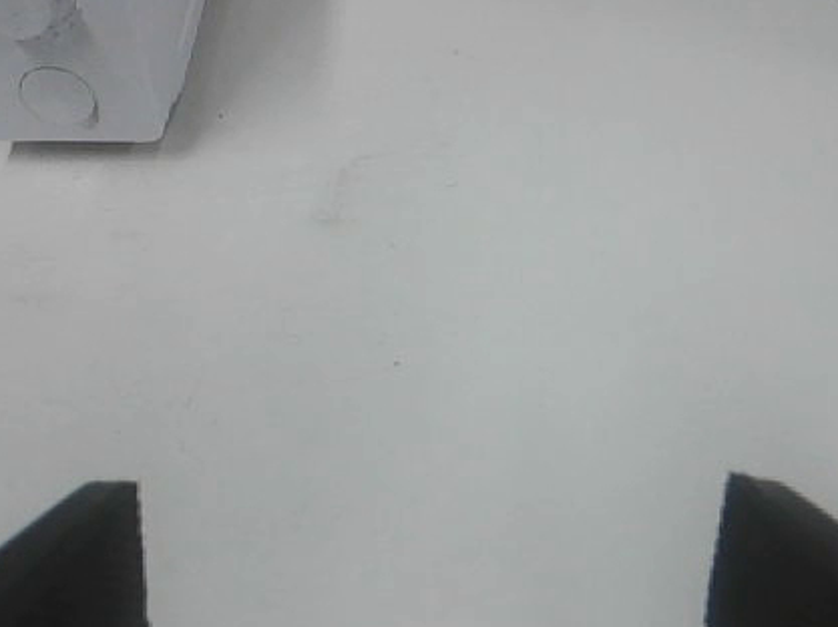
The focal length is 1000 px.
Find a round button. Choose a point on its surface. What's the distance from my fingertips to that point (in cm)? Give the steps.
Where the fingertips would meet: pixel (426, 552), depth ≈ 12.0 cm
Round button: pixel (57, 95), depth ≈ 49.5 cm
Forward = object depth − fingertip depth = 49.5 − 12.0 = 37.5 cm
Right of the fingertips ≈ -18.1 cm
Down from the fingertips ≈ -12.8 cm
Total distance = √(forward² + right² + down²) = √(37.5² + (-18.1)² + (-12.8)²) = 43.6 cm
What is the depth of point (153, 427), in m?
0.424
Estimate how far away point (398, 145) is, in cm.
54.4
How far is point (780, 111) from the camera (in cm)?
56.8
